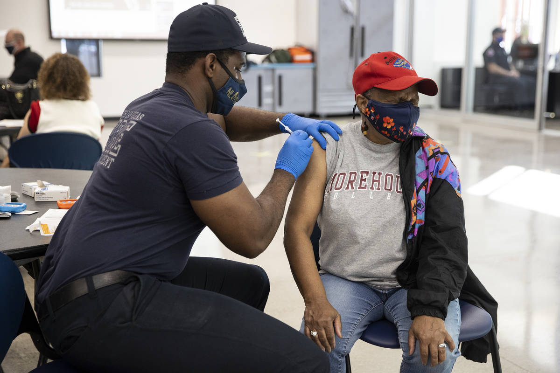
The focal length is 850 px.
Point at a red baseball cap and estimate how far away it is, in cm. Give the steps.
Position in the image: (389, 74)
Edges: (355, 70), (437, 84)
Size in the image = √((437 - 355)² + (84 - 70)²) = 83 px
Real size ≈ 23.7 cm
Distance from the camera = focal length · real size / size in the image = 850 · 23.7 / 83 = 242.7 cm
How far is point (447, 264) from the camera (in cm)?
234.8
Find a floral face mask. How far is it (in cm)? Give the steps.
Position in the image: (393, 119)
Edges: (363, 112), (415, 125)
Size in the image = √((415 - 363)² + (125 - 112)²) = 54 px
Real size ≈ 15.3 cm
Distance from the camera = focal length · real size / size in the image = 850 · 15.3 / 54 = 240.8 cm
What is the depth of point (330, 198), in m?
2.44
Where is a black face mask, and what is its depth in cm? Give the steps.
Position in the image: (227, 93)
Edges: (219, 113), (233, 76)
Size in the image = √((233 - 219)² + (113 - 76)²) = 40 px
Real size ≈ 10.9 cm
Distance from the camera = focal length · real size / size in the image = 850 · 10.9 / 40 = 231.6 cm
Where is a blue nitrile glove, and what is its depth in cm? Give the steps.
Position in the image: (311, 127)
Edges: (282, 120), (341, 134)
Size in the image = √((341 - 282)² + (134 - 120)²) = 61 px
Real size ≈ 18.2 cm
Distance from the camera = focal length · real size / size in the image = 850 · 18.2 / 61 = 253.6 cm
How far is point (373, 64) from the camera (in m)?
2.43
